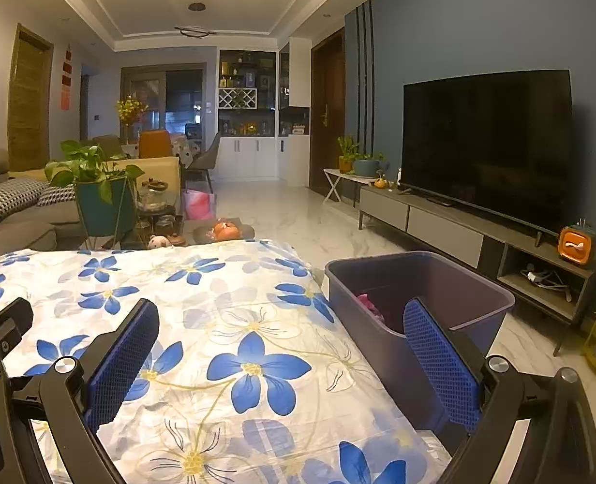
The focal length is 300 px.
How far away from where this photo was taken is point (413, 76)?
2089mm

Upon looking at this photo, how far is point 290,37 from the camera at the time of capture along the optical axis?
3.826 m

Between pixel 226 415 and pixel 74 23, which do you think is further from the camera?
pixel 74 23

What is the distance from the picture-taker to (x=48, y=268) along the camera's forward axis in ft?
1.390

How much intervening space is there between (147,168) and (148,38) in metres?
3.363

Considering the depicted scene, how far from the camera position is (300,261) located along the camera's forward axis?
555 millimetres

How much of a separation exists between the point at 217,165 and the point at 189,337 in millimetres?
4782

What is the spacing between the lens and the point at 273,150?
4836 millimetres

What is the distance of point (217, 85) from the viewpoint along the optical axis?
432.3 cm

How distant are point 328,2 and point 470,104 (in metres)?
2.256

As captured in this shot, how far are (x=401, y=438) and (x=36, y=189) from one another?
246.3 cm

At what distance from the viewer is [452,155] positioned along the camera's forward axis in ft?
5.648

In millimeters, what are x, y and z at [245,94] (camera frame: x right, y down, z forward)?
(-856, -2453, 4506)

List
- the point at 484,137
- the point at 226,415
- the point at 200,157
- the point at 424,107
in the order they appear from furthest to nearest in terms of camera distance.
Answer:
the point at 200,157, the point at 424,107, the point at 484,137, the point at 226,415

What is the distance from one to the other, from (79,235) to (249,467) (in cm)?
167.1

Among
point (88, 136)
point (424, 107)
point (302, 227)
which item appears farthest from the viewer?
point (88, 136)

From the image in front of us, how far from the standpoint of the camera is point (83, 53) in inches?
114.72

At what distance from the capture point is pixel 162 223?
3.256 ft

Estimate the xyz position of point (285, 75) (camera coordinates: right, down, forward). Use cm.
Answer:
(-16.9, -266.8, 428.8)

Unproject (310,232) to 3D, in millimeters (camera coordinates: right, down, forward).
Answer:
(107, -80, 2498)

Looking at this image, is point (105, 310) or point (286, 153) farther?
point (286, 153)

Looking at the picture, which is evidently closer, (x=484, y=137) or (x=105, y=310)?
(x=105, y=310)

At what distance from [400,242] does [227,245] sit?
1.908 m
